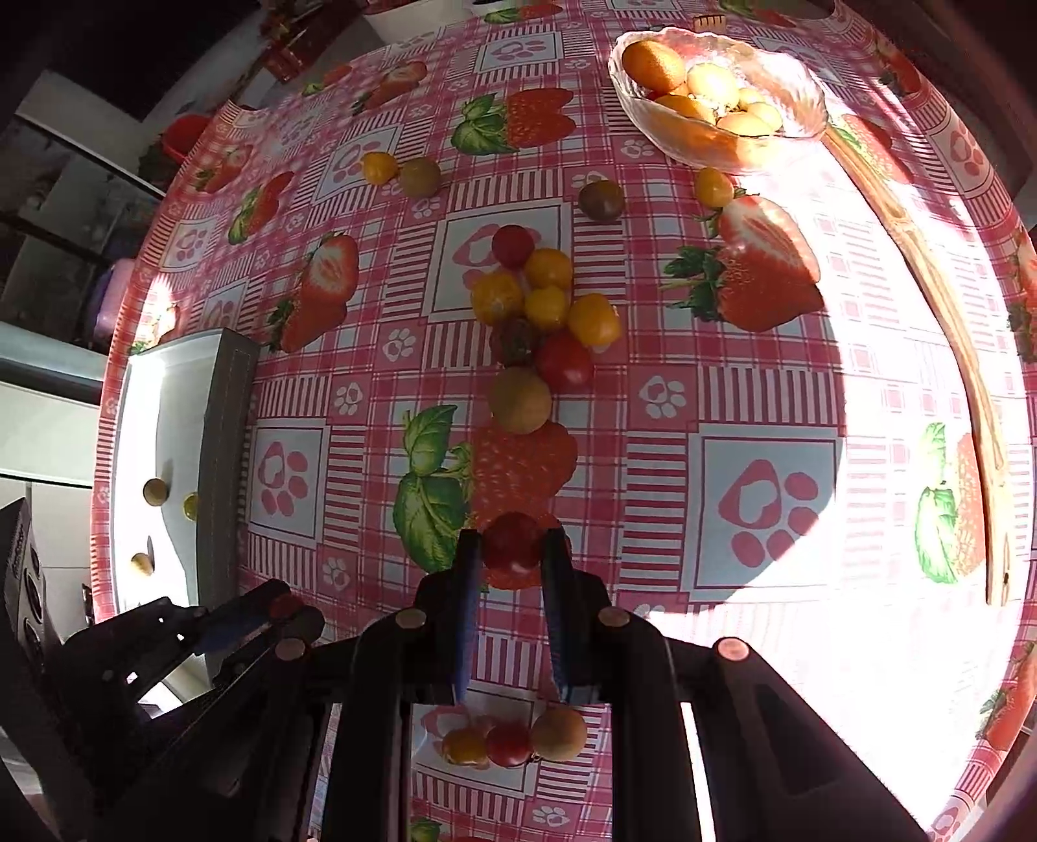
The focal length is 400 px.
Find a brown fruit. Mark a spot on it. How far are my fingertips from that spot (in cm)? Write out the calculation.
Where the fingertips would meet: pixel (512, 551), depth ≈ 12.9 cm
Brown fruit: pixel (520, 399), depth ≈ 14.9 cm
Ahead = object depth - fingertip depth = 14.9 - 12.9 = 2.0 cm
Right of the fingertips ≈ 0.3 cm
Down from the fingertips ≈ -5.2 cm
Distance = sqrt(ahead^2 + right^2 + down^2) = sqrt(2.0^2 + 0.3^2 + (-5.2)^2) = 5.6 cm
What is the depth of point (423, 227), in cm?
20.2
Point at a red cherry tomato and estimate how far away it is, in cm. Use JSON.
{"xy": [512, 243], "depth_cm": 16.4}
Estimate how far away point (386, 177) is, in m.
0.212
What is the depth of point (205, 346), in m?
0.230
